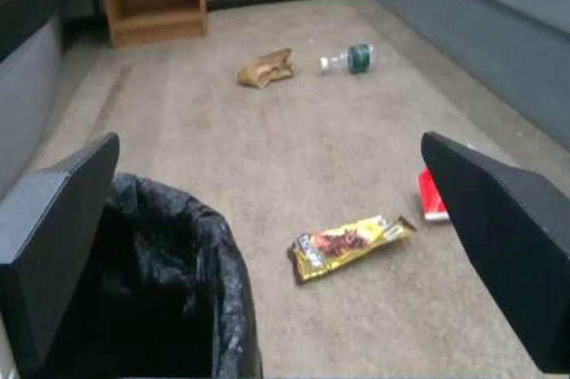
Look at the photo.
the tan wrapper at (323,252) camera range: 610 mm
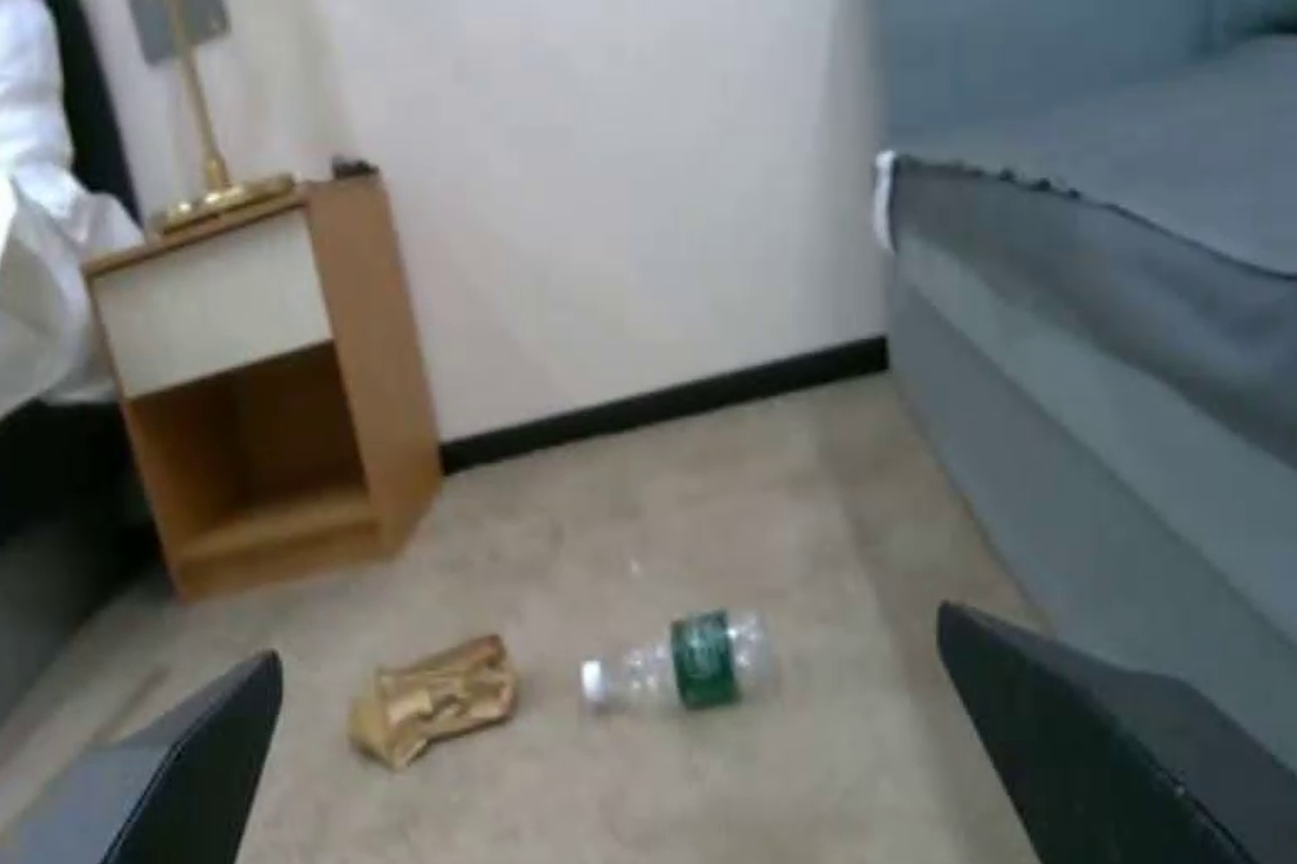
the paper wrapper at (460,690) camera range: 858 mm
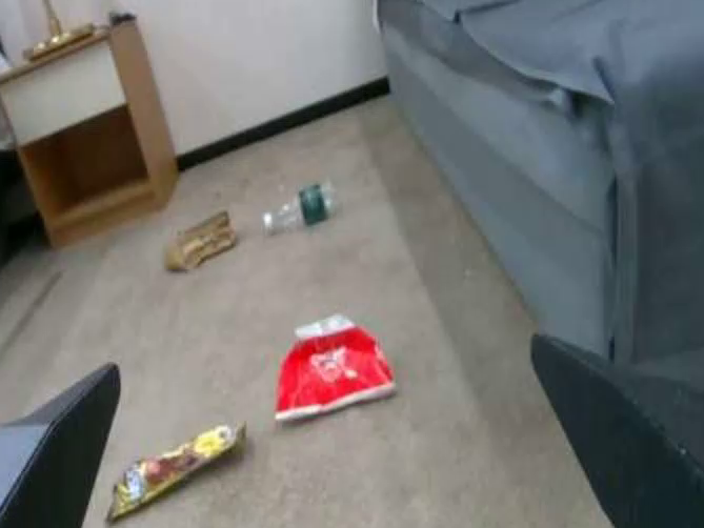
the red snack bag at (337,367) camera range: 726 mm
